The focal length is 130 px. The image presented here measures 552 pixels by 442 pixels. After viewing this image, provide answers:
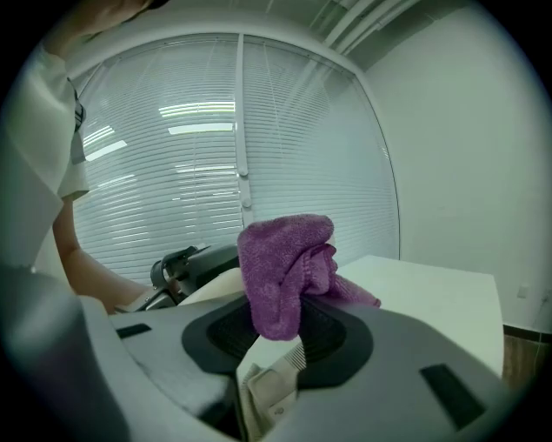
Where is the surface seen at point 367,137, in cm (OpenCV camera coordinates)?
(63.5, -58.8, 71.6)

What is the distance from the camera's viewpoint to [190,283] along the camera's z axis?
0.121 metres

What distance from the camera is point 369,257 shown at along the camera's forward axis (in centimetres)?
59.6

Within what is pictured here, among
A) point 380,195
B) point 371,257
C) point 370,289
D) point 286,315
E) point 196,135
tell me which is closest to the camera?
point 286,315

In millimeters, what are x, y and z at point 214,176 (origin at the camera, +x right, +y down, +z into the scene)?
(-216, -157, 425)

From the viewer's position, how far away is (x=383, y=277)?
380 millimetres

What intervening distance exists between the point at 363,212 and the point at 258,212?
0.601 meters

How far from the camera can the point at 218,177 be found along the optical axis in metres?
0.429

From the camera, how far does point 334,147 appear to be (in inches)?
24.03

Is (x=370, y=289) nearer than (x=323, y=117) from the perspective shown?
Yes

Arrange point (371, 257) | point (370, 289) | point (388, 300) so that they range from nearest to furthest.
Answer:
point (388, 300)
point (370, 289)
point (371, 257)

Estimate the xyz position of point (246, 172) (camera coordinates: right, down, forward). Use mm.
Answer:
(-101, -164, 428)

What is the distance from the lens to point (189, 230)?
15.68 inches

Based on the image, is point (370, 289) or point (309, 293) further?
point (370, 289)

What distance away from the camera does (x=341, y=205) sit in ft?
2.013

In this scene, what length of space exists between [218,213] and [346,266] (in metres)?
0.580

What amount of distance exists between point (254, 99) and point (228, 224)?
0.577m

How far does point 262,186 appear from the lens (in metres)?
0.483

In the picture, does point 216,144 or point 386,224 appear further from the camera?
point 386,224

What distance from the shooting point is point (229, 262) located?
11.5cm

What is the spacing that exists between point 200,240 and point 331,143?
75.0 centimetres

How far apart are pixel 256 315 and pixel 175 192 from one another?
1.565 ft

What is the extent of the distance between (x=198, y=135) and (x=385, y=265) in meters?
0.929
